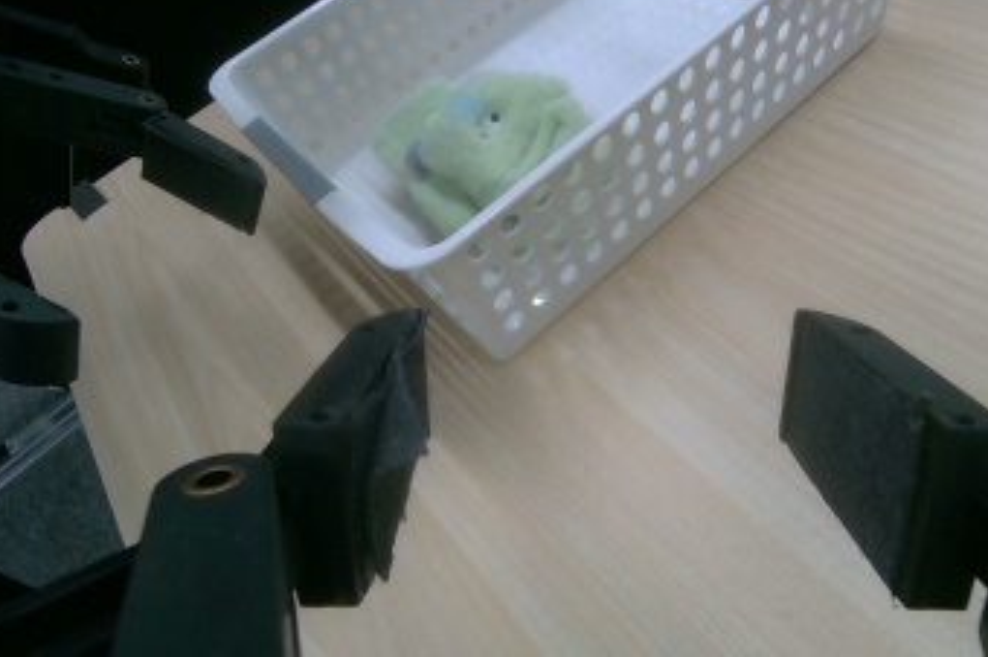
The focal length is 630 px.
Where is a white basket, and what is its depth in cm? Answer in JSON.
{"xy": [756, 18], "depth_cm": 23.9}
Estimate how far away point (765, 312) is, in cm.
25.0
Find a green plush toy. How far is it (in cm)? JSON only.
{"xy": [475, 129], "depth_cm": 28.7}
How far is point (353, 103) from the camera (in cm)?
36.6
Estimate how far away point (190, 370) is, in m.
0.319
